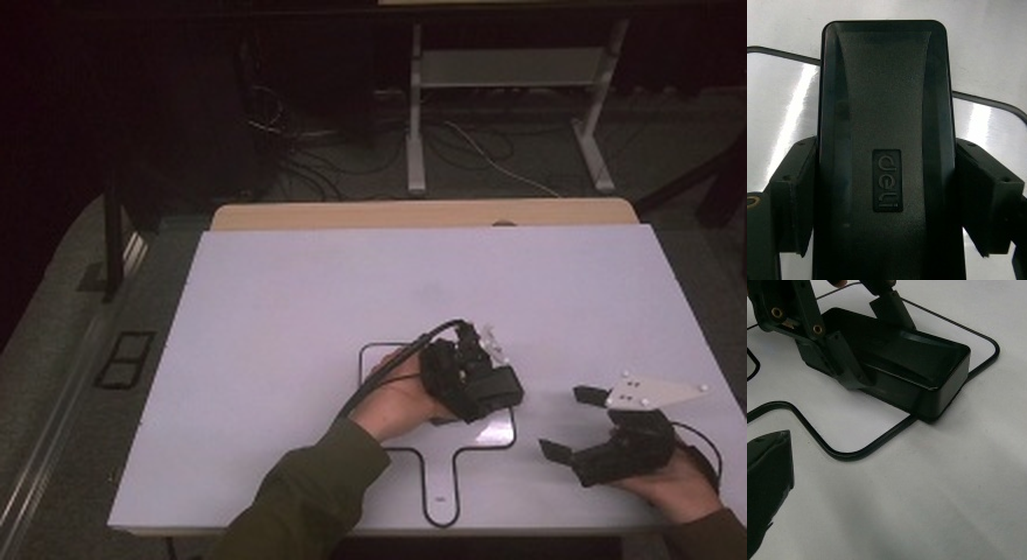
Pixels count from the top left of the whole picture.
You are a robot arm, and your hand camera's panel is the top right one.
The real-world length of the Dell logo at [887, 182] comes to approximately 1.9 cm.
